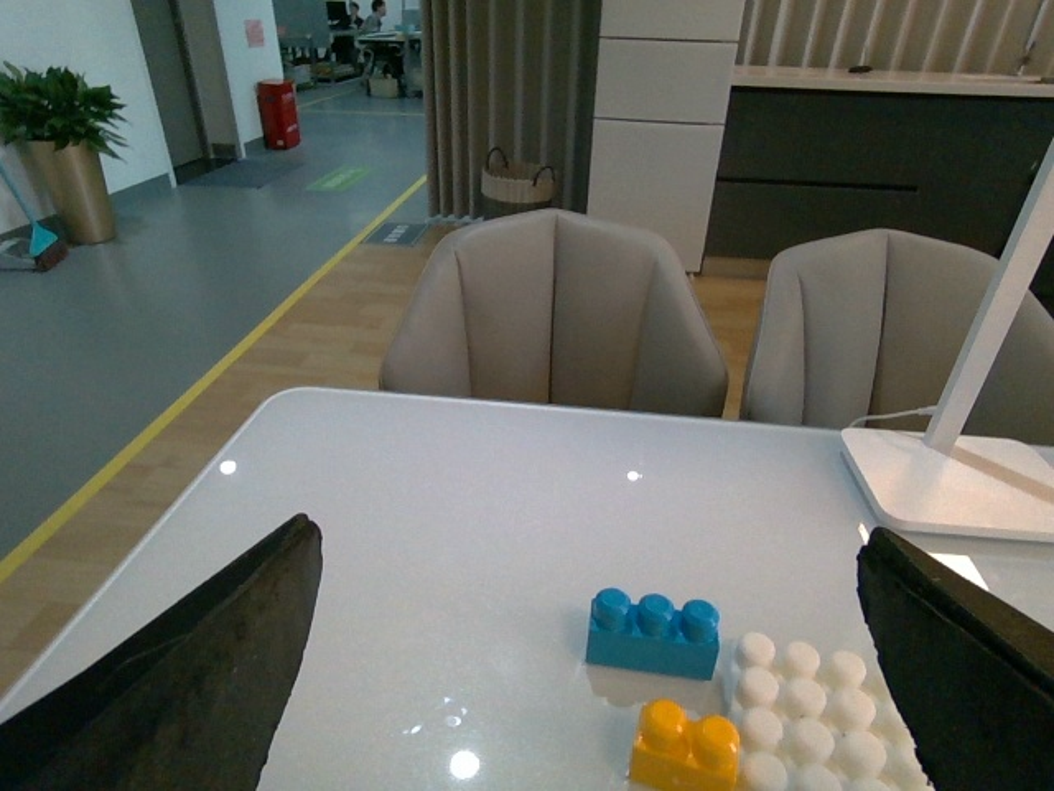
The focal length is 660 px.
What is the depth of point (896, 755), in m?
0.422
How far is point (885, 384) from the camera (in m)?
0.912
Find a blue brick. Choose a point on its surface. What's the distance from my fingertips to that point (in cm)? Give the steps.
Where the fingertips would meet: pixel (583, 543), depth ~ 10.2 cm
Blue brick: pixel (649, 635), depth ~ 47.5 cm
Ahead = object depth - fingertip depth = 47.5 - 10.2 = 37.3 cm
Right of the fingertips ~ 8.1 cm
Down from the fingertips ~ 14.5 cm
Total distance = sqrt(ahead**2 + right**2 + down**2) = sqrt(37.3**2 + 8.1**2 + 14.5**2) = 40.8 cm
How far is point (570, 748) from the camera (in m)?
0.448
